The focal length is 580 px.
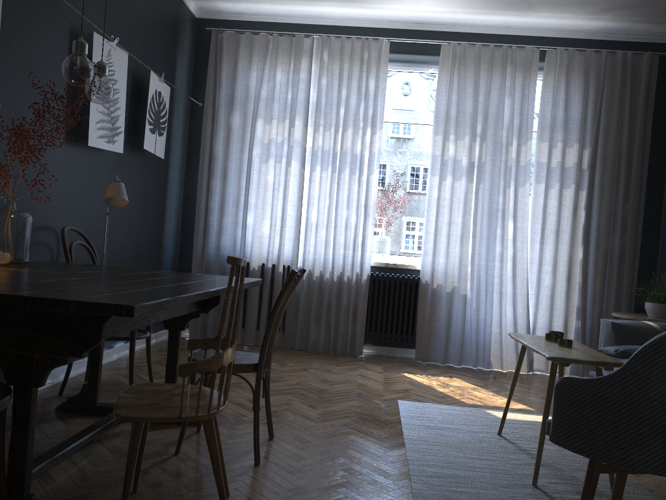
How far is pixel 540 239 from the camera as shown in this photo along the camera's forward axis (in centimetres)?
492

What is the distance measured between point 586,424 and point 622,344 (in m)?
2.36

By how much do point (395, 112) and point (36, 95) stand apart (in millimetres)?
3240

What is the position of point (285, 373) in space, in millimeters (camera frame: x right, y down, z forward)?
(-338, 817, 4133)

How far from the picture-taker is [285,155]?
515 cm

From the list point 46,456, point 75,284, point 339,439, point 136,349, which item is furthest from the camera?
point 136,349

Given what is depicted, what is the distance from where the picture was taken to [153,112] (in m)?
4.27

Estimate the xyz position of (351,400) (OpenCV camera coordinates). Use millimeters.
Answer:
(113, 861, 3513)

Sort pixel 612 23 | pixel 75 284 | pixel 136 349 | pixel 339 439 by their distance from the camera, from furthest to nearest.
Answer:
pixel 612 23
pixel 136 349
pixel 339 439
pixel 75 284

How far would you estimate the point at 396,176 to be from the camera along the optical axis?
4.92m

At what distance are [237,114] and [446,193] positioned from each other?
1987mm

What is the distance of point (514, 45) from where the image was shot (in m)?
4.94

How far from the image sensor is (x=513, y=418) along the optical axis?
11.1 ft

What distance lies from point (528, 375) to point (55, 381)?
3.55 meters

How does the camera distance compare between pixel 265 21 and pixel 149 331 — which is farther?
pixel 265 21

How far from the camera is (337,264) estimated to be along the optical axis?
5.05 metres

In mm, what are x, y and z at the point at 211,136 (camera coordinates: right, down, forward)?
(-1089, -1095, 5148)

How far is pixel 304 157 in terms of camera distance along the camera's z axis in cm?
507

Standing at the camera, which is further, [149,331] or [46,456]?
[149,331]

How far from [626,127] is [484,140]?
3.85 ft

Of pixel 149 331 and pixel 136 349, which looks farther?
pixel 136 349

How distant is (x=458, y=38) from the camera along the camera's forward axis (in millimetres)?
5163

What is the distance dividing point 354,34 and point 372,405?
3.41 m
